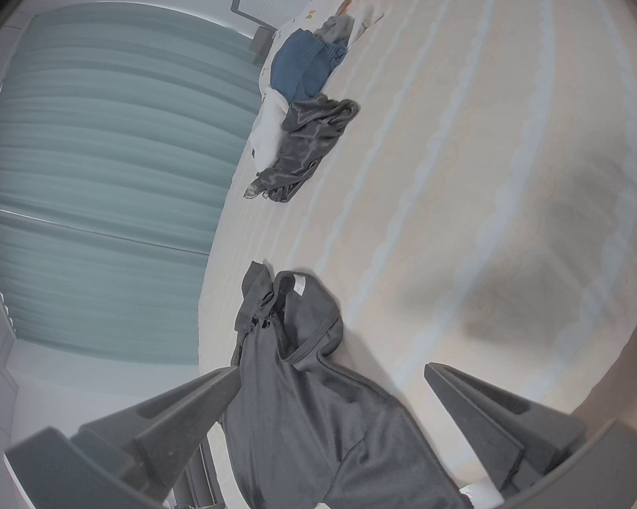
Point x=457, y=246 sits 12.6 cm from the camera.
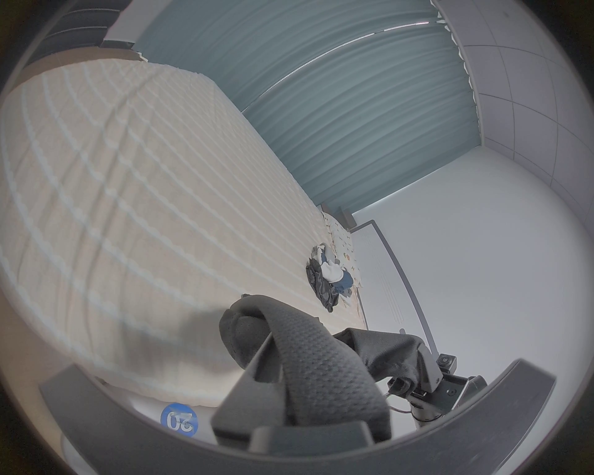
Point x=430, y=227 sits 125.1 cm from the camera.
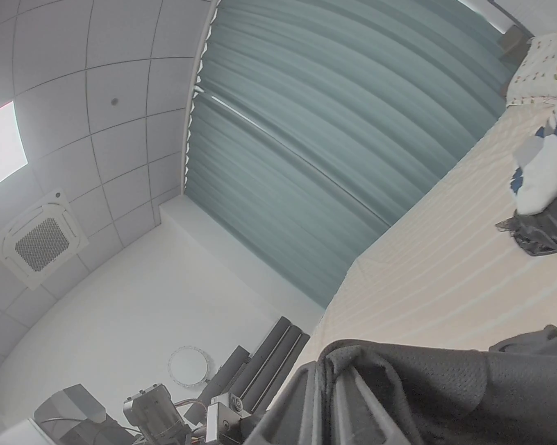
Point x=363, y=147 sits 157.2 cm from the camera.
